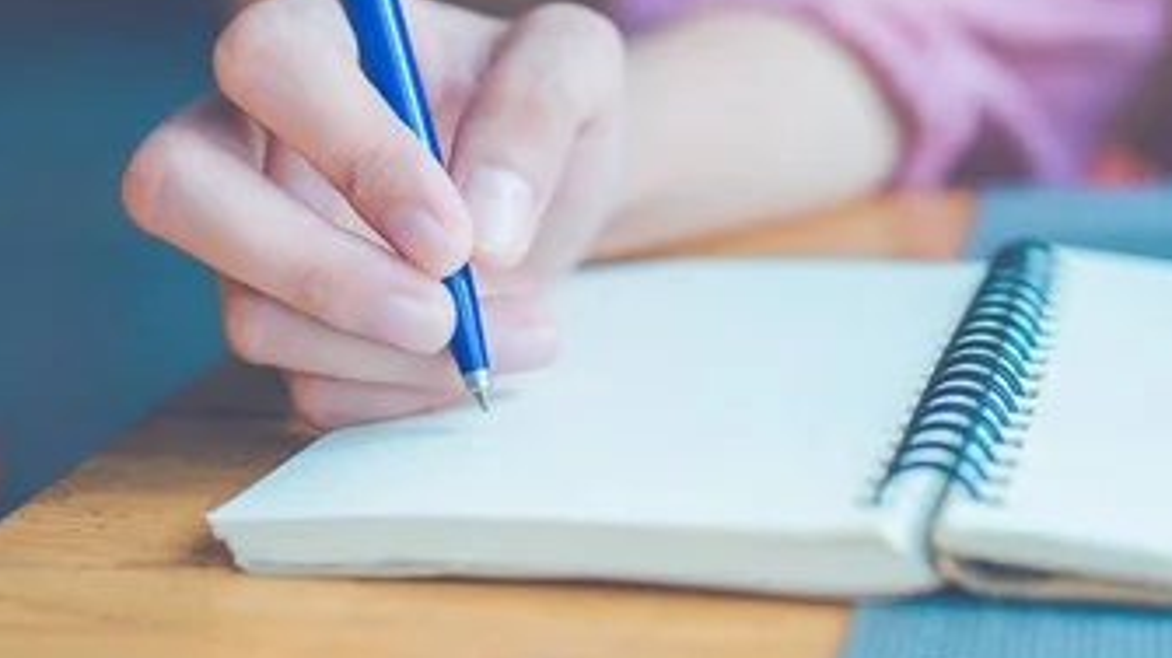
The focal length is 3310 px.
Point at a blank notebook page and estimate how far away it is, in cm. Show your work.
Location: (662, 414)
Opposite edges: (215, 519), (963, 309)
Size in pixels = √((963 − 215)² + (519 − 309)²) = 777 px
True size ≈ 13.2 cm
Distance from the camera = focal length × true size / size in pixels = 3310 × 13.2 / 777 = 56.2 cm
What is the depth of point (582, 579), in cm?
51.4
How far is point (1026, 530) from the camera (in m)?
0.490
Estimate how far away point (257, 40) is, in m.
0.572
